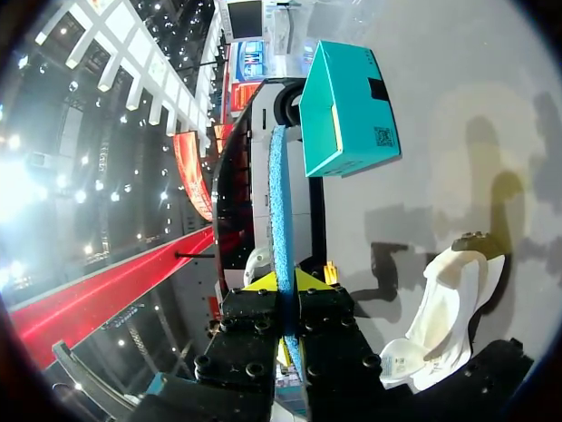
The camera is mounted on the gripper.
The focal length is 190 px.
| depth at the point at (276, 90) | 2.55 m |
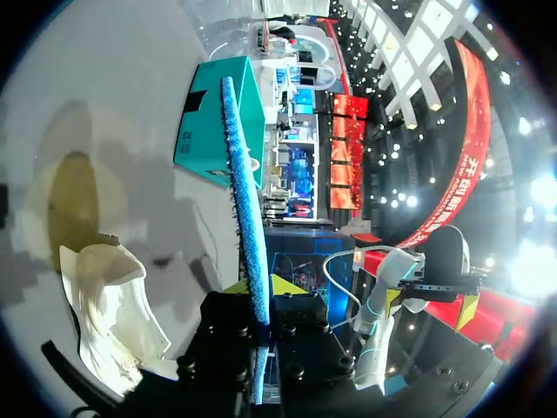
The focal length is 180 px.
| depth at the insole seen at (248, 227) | 0.06 m |
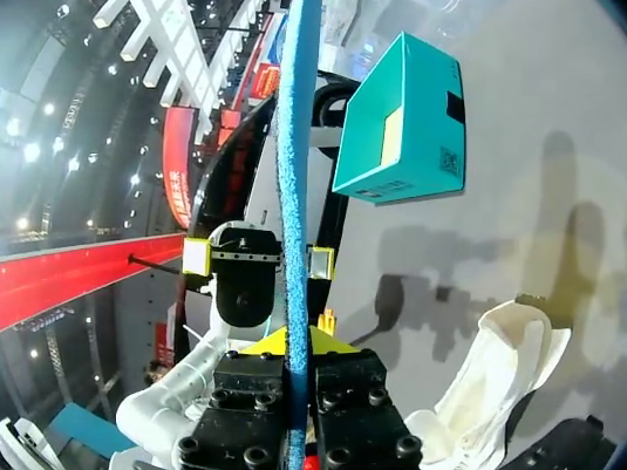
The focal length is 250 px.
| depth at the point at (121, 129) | 4.54 m |
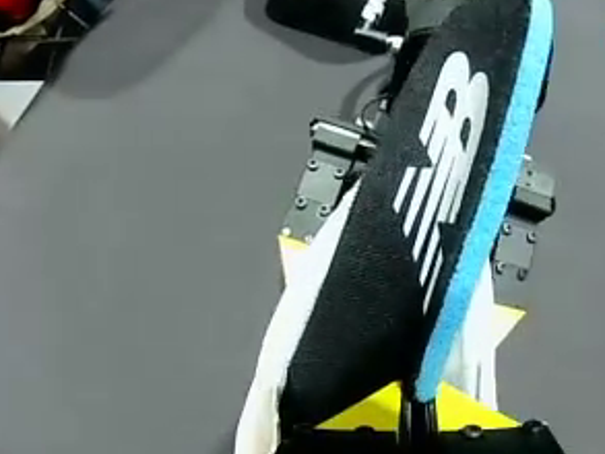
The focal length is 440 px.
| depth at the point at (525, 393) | 0.20 m |
